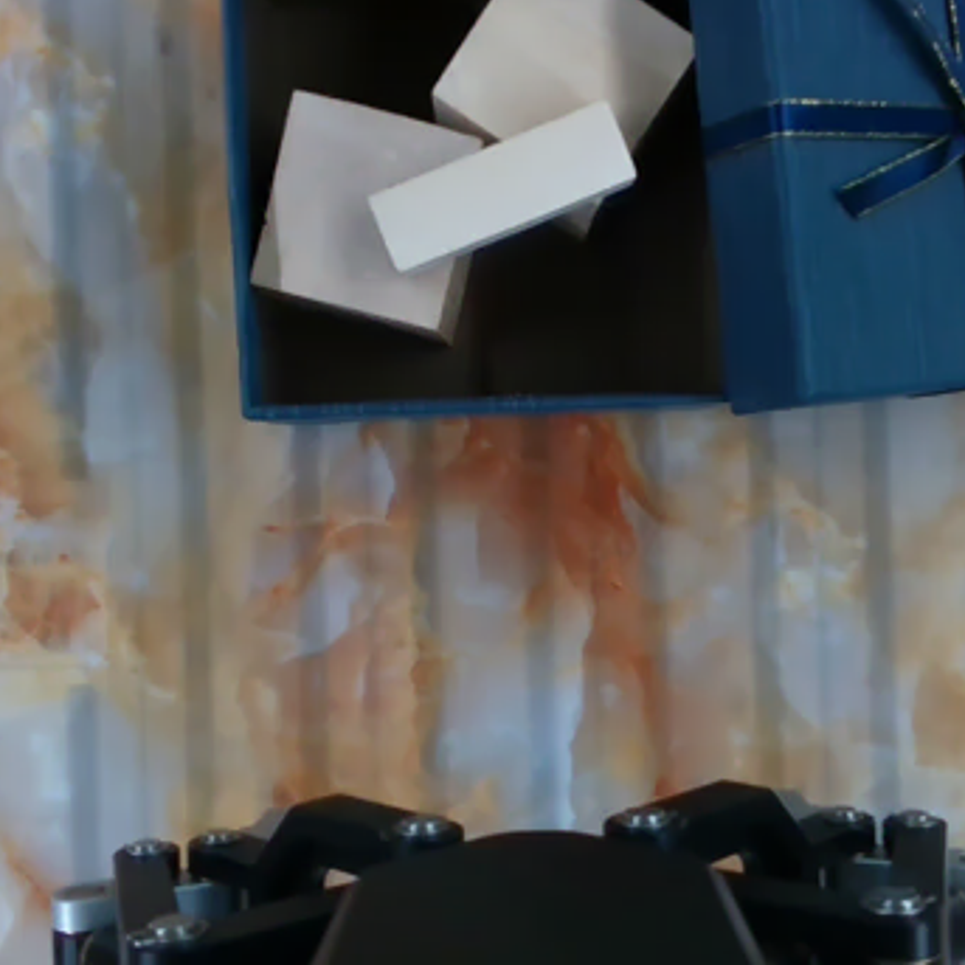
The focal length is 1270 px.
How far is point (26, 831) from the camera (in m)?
0.45
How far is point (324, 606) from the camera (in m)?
0.45
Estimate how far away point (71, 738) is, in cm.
44.5
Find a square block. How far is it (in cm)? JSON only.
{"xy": [572, 49], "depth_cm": 38.4}
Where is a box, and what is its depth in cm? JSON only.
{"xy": [904, 164], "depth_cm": 36.7}
